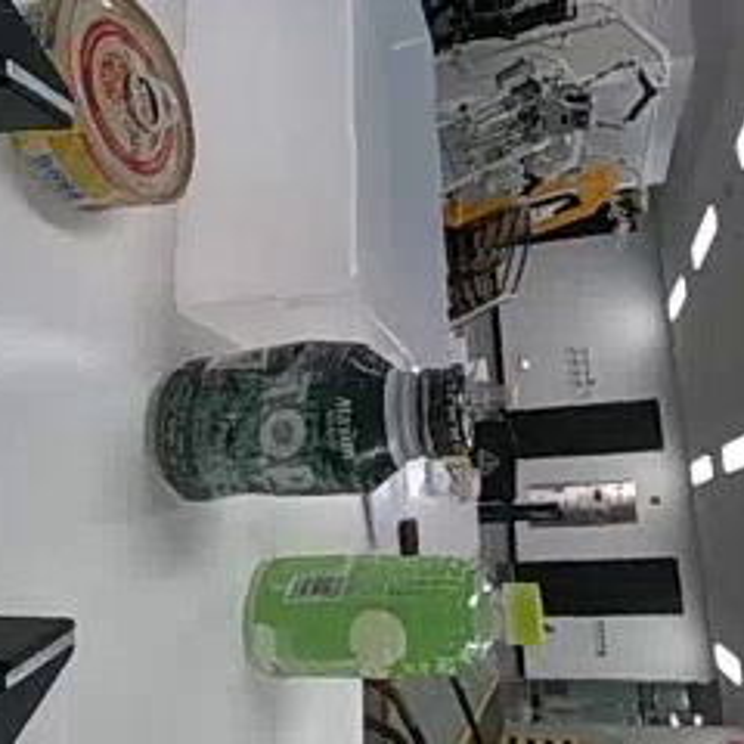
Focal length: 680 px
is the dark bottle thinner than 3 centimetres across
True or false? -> false
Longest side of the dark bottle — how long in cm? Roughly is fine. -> 13 centimetres
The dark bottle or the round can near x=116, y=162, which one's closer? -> the round can
